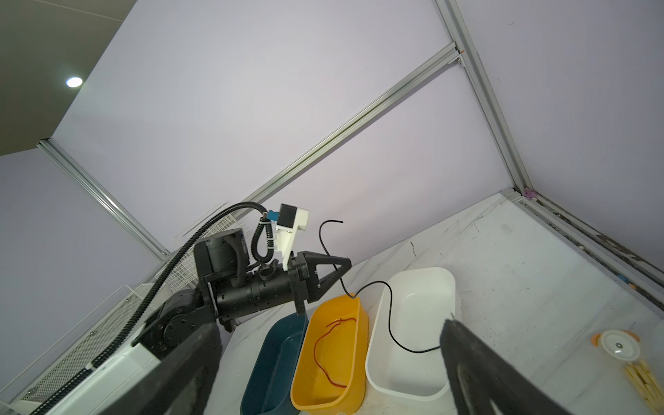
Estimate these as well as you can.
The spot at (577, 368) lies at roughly 321 mm from the camera.
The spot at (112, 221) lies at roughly 857 mm from the camera.
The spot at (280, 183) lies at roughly 744 mm from the camera.
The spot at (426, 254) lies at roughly 654 mm from the camera.
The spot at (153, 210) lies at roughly 865 mm from the camera.
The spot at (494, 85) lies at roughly 547 mm from the camera.
